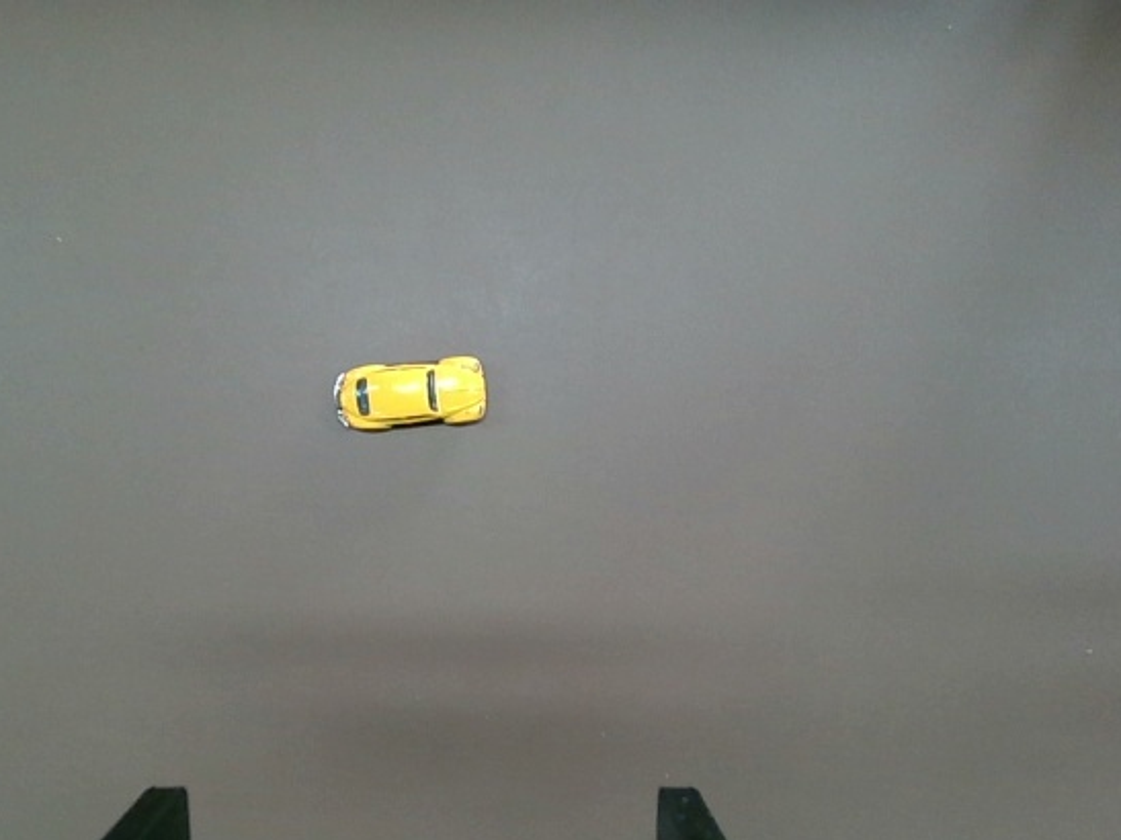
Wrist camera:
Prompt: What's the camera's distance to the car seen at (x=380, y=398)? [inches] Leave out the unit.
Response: 22.7

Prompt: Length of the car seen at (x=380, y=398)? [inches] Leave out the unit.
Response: 4.3

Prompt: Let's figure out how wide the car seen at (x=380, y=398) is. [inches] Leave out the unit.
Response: 1.8

